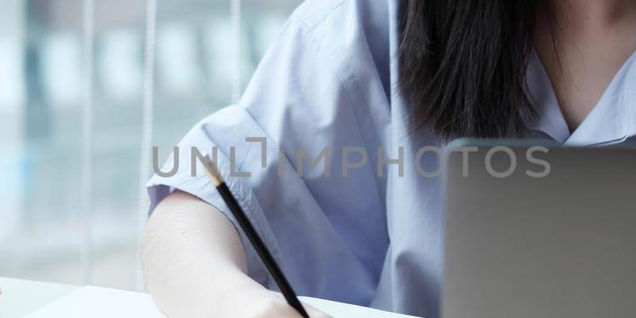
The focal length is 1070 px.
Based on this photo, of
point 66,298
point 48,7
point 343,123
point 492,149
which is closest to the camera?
point 492,149

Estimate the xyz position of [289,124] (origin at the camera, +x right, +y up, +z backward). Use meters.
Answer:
(-0.03, 0.04, -1.19)

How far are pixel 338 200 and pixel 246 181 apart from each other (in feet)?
0.42

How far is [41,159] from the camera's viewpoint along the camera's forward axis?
2.25 metres

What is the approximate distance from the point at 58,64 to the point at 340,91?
1.17 metres

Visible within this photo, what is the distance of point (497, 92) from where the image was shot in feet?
3.84

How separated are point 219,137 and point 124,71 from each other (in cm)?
114

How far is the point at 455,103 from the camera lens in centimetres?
117

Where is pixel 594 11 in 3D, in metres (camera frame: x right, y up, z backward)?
(0.32, 0.17, -1.22)

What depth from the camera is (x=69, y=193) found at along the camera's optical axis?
90.1 inches

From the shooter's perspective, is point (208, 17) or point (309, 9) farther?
point (208, 17)

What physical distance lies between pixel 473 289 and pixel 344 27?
68 cm

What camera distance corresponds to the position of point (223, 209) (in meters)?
1.06

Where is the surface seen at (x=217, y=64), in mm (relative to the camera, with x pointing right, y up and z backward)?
(-213, 201, -2278)

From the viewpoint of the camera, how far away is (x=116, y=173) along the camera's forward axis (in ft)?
7.54

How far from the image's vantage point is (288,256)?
1198mm

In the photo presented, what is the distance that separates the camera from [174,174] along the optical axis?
3.56 ft

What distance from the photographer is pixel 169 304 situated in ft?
3.11

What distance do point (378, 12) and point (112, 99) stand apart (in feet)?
3.70

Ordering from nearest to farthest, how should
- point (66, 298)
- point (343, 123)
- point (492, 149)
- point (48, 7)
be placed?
1. point (492, 149)
2. point (66, 298)
3. point (343, 123)
4. point (48, 7)

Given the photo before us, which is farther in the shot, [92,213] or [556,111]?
[92,213]

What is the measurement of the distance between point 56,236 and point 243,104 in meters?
1.22

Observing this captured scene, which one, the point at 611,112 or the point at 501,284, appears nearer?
the point at 501,284
